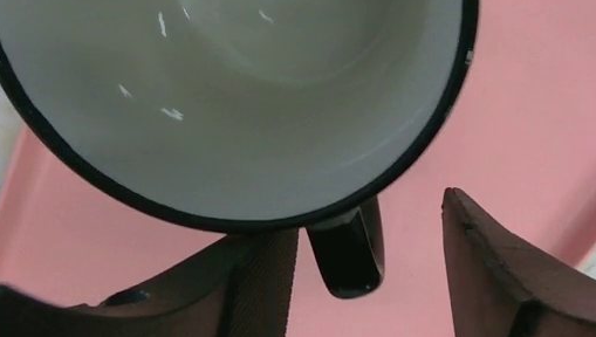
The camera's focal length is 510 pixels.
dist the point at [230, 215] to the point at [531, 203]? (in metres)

around 0.151 metres

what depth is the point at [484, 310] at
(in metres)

around 0.094 metres

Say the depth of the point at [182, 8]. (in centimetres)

around 15.3 centimetres

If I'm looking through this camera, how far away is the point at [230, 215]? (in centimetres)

around 10.3 centimetres

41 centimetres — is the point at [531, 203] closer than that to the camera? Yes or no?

yes

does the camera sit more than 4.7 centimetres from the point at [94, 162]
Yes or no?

yes

